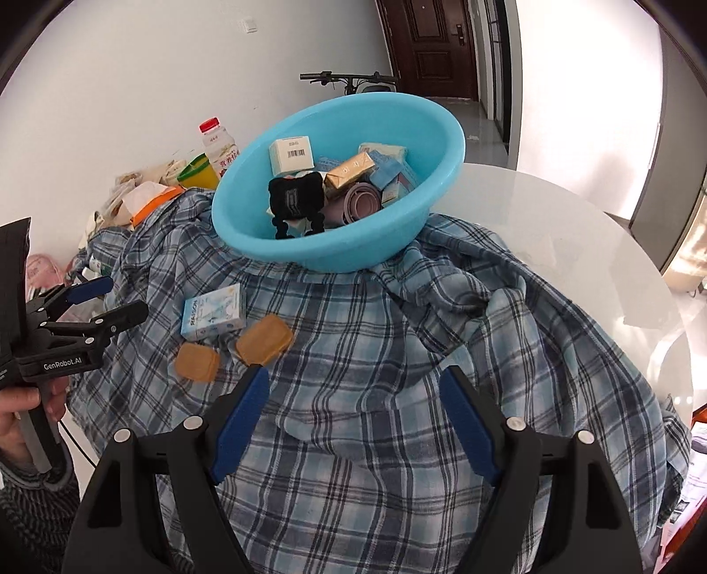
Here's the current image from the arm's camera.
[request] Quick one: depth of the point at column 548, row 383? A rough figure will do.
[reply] 0.18 m
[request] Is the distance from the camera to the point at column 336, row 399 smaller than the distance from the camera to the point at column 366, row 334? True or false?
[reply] true
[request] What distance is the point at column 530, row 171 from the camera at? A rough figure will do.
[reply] 1.23 m
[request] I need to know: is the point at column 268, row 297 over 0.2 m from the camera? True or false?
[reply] true
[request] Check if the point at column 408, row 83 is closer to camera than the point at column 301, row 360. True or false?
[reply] false
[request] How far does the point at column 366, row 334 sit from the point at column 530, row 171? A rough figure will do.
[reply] 1.61 m
